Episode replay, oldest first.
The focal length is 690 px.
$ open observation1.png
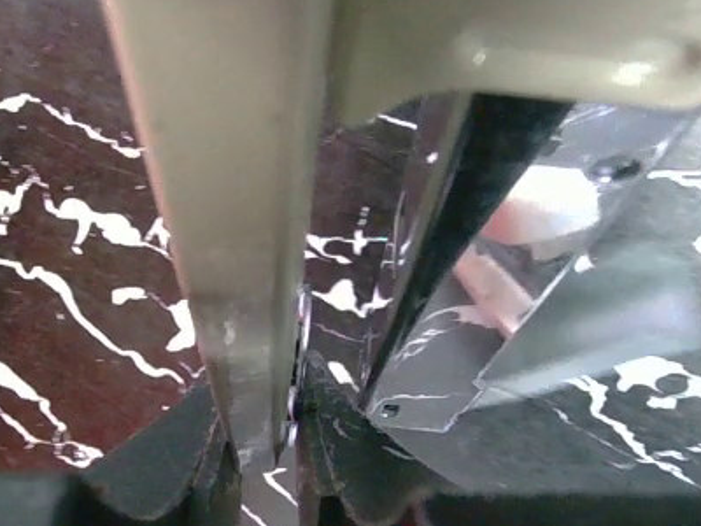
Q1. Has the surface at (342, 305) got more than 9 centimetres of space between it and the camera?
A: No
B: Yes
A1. B

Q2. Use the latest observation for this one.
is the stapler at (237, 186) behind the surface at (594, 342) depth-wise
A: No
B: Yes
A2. A

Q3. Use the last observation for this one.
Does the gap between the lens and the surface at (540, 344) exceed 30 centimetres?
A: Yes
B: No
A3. B

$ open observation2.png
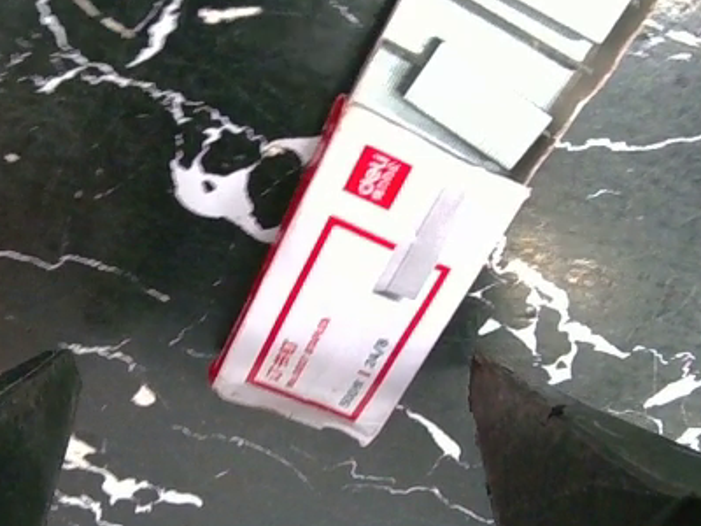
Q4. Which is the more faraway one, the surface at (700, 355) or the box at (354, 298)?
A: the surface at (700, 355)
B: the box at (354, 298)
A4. A

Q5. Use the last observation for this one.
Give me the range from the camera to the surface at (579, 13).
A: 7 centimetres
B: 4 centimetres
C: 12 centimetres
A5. C

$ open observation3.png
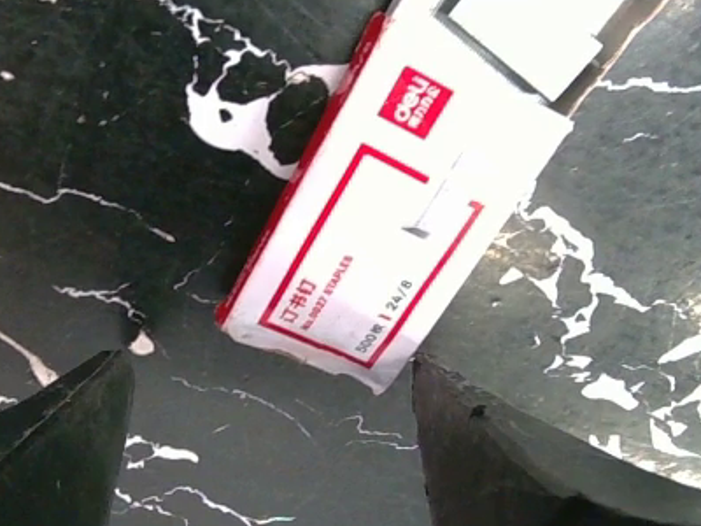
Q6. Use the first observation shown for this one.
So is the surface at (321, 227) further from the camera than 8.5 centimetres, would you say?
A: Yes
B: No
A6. A

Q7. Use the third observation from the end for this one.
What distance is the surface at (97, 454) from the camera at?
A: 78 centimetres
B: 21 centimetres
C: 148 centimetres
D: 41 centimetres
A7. B

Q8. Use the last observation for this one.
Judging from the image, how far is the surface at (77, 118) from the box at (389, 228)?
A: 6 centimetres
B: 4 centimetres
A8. A

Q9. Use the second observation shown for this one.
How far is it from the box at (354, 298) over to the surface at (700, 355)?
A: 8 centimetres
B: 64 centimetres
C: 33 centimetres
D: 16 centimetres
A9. A

